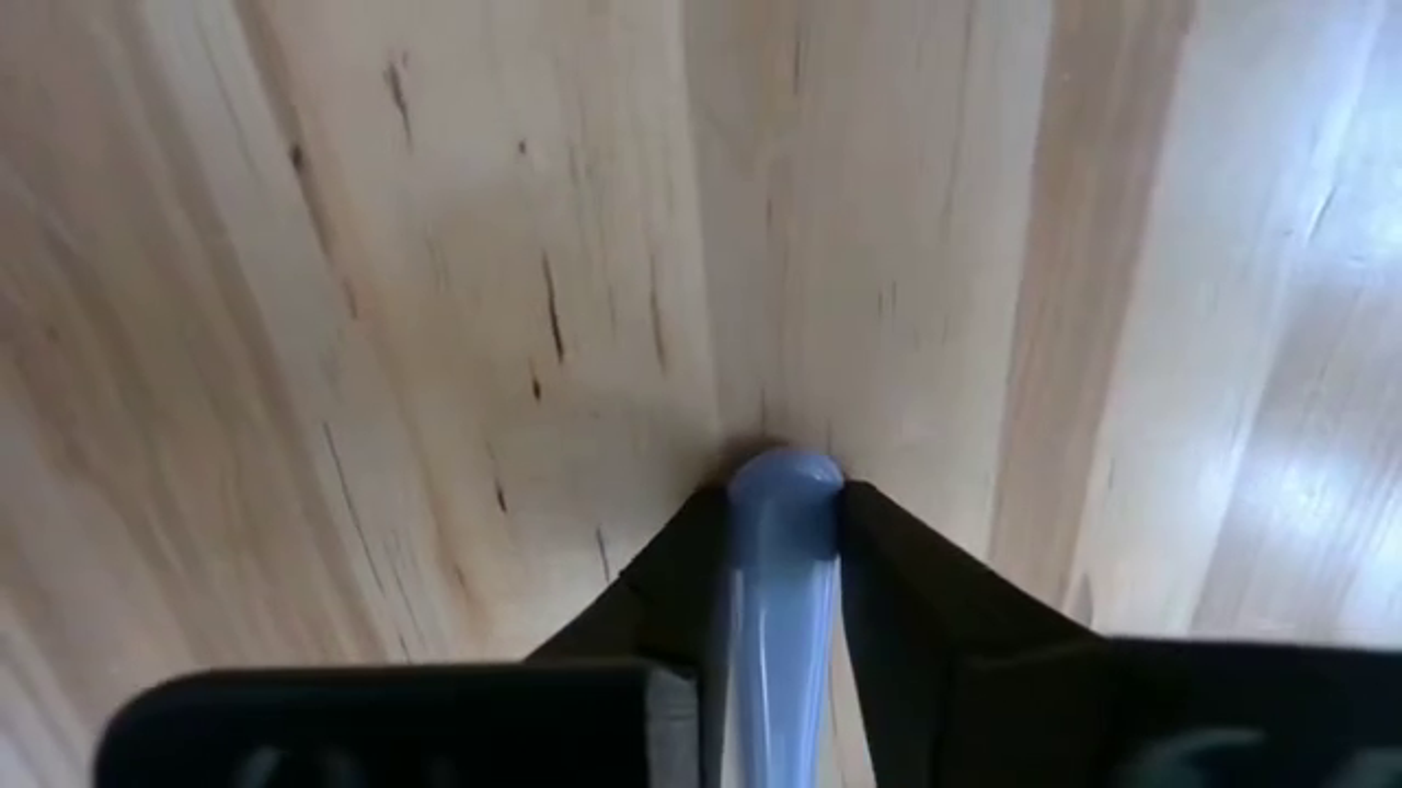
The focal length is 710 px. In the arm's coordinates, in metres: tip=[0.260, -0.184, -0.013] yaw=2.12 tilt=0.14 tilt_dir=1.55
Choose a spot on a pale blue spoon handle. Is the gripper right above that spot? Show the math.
Pale blue spoon handle: at (785, 484)
Where the gripper would land: (782, 517)
Offset right in the picture ≈ 0.000 m
Offset up in the picture ≈ 0.007 m
Picture right, in the arm's axes = (cos(yaw), sin(yaw)) = (cos(2.12), sin(2.12)) = (-0.522, 0.853)
Picture up, in the arm's axes = (-sin(yaw), cos(yaw)) = (-0.853, -0.522)
Move = offset right × picture right + offset up × picture up = 0.000 × (-0.522, 0.853) + 0.007 × (-0.853, -0.522) = (-0.006, -0.004) m
New position = tip + move = (0.260, -0.184) + (-0.006, -0.004) = (0.254, -0.188) m
Length of the move = √((-0.006)² + (-0.004)²) = 0.007 m
Lined up (within 0.02 m)? 0.007 < 0.02, so yes
